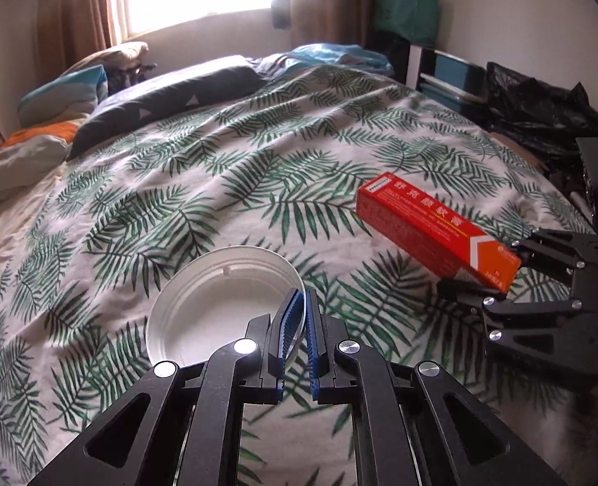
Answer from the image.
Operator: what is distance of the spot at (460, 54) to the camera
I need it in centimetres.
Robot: Its depth is about 103.4 centimetres.
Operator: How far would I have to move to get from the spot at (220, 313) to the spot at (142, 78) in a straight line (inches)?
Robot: That's roughly 64.6 inches.
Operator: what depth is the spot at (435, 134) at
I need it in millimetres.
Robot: Maybe 393 millimetres.
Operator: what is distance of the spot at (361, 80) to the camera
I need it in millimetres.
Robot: 553 millimetres, roughly.
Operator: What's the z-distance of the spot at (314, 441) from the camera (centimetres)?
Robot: The camera is 12.0 centimetres from the spot at (314, 441).
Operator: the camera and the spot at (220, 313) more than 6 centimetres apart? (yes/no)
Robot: Yes
